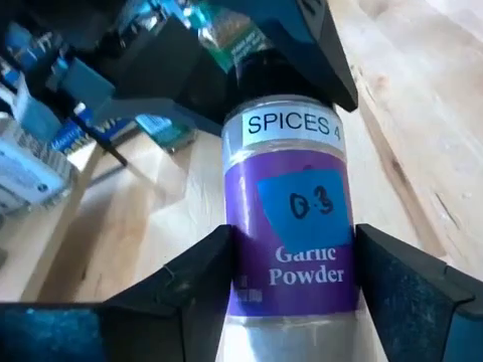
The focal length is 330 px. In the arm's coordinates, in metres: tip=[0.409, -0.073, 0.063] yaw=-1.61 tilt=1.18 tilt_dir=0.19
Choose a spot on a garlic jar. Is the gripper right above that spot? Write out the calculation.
Garlic jar: at (293, 215)
Going straight down, the gripper lands at: (294, 240)
Error right in the picture ≈ 0.007 m
Error up in the picture ≈ -0.005 m (measured in the arm's xy plane; from this camera angle, the point appears above the landing spot)
Picture right, in the arm's axes = (cos(yaw), sin(yaw)) = (cos(-1.61), sin(-1.61)) = (-0.039, -0.999)
Picture up, in the arm's axes = (-sin(yaw), cos(yaw)) = (0.999, -0.039)
Move = error right × picture right + error up × picture up = 0.007 × (-0.039, -0.999) + (-0.005) × (0.999, -0.039) = (-0.005, -0.007) m
Goal = tip + move = (0.409, -0.073) + (-0.005, -0.007) = (0.404, -0.080) m
Distance to move = √((-0.005)² + (-0.007)²) = 0.009 m
Lined up (within 0.02 m)? 0.009 < 0.02, so yes
